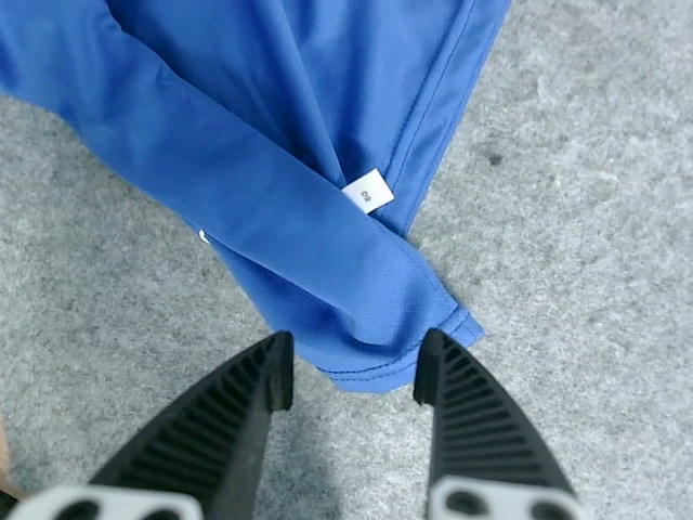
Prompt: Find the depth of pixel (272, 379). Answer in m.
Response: 0.117 m.

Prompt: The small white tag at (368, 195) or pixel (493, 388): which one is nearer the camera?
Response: Pixel (493, 388).

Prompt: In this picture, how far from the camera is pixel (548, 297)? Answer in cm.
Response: 22.9 cm.

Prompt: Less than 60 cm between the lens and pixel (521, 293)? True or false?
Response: True.

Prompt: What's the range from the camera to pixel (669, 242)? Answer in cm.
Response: 22.9 cm.

